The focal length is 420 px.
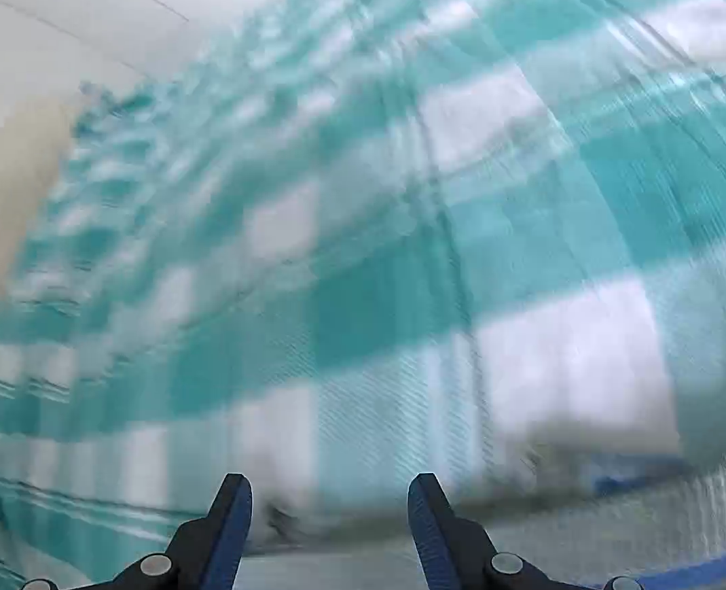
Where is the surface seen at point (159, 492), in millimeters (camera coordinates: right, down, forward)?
(-155, 145, 264)

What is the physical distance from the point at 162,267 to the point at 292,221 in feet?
0.777

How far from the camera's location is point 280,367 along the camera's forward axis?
0.227m

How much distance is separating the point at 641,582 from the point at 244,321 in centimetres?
25.9

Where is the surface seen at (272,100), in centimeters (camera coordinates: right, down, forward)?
(-10.4, -24.6, 47.5)

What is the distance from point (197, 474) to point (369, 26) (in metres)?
0.468

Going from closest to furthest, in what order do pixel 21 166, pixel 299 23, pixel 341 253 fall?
1. pixel 341 253
2. pixel 299 23
3. pixel 21 166

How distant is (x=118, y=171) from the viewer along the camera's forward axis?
0.850m

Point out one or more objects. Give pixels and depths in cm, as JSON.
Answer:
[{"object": "bedspread", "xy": [387, 215], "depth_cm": 22.0}]

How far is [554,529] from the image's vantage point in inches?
4.10

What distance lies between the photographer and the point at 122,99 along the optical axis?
1094 millimetres

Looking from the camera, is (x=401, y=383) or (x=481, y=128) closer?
(x=401, y=383)

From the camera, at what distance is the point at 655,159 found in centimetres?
12.9

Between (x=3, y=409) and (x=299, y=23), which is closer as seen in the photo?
(x=3, y=409)

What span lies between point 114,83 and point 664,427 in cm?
224.2

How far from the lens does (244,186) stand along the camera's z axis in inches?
15.03

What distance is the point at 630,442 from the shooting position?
101 mm

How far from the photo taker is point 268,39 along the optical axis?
2.364ft
